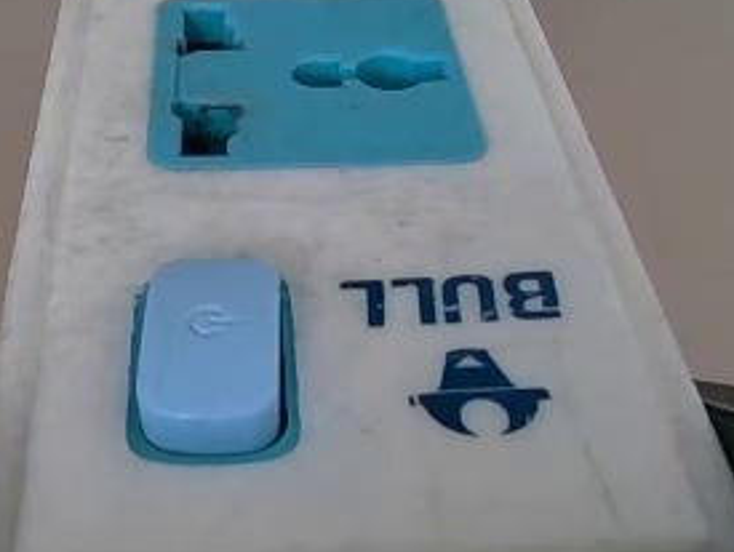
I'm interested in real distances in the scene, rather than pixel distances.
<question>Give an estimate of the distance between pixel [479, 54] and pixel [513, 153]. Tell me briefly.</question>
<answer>Roughly 1.8 centimeters in a straight line.</answer>
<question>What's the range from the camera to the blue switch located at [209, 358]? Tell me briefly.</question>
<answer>7.4 centimeters.</answer>
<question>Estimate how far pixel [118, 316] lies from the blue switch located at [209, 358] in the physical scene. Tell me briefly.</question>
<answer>1.1 centimeters or so.</answer>
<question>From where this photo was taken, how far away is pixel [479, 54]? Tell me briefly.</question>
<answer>It's about 11.2 centimeters away.</answer>
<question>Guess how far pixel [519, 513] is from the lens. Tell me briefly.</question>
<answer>The depth is 7.1 centimeters.</answer>
